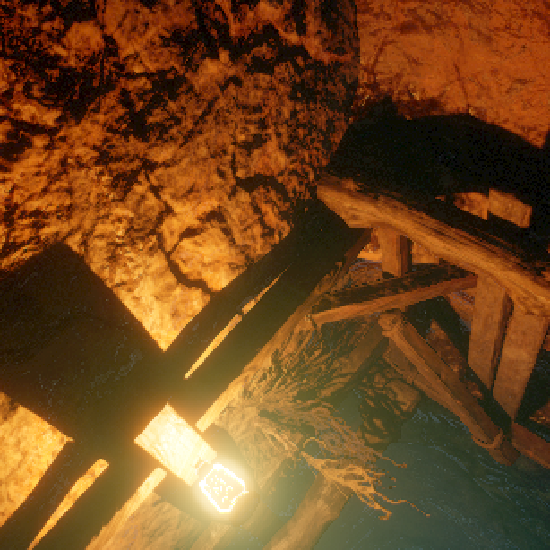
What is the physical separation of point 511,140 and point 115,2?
2.54m

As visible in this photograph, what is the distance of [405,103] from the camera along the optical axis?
3.93m

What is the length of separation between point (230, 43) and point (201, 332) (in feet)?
6.33

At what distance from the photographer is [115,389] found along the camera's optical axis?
352 cm

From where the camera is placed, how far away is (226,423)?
4.72 meters

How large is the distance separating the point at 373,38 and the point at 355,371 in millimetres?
3122

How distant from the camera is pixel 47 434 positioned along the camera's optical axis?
3264 millimetres

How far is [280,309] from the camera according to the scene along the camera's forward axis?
397 cm

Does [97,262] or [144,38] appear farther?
[97,262]

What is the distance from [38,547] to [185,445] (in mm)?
1066

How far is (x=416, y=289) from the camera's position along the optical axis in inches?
172

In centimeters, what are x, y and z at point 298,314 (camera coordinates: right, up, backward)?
(15, -27, -399)

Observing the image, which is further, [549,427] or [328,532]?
[328,532]

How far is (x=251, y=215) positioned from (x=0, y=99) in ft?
6.32

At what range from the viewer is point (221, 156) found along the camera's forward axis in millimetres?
3297

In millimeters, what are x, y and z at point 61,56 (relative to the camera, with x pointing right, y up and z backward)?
(-804, 820, -2092)

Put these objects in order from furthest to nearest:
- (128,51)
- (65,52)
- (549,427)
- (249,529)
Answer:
(549,427) > (249,529) > (128,51) > (65,52)

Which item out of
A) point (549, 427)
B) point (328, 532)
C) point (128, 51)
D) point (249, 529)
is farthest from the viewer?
point (328, 532)

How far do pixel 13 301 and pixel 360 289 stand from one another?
2674 millimetres

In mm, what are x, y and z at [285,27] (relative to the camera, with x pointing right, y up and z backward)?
(49, 1376, -3185)

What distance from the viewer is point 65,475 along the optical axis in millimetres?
3596

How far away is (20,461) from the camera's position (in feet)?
10.4

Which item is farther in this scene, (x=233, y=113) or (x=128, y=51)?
(x=233, y=113)
